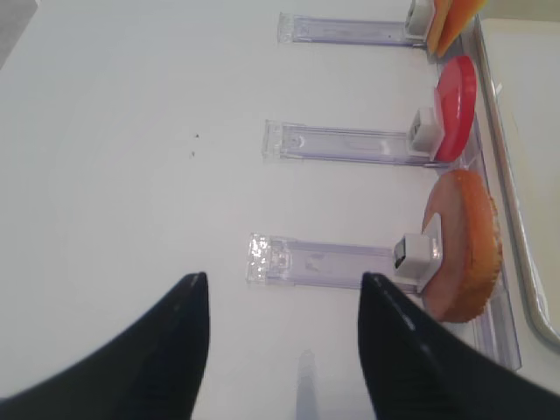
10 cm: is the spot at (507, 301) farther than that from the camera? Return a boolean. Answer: True
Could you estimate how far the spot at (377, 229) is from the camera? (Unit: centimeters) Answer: 34.0 cm
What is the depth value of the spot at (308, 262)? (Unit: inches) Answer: 12.8 in
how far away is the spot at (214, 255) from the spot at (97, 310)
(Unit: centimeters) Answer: 9.1 cm
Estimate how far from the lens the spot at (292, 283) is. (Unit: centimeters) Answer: 31.8 cm
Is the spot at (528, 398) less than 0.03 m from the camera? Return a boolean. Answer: False
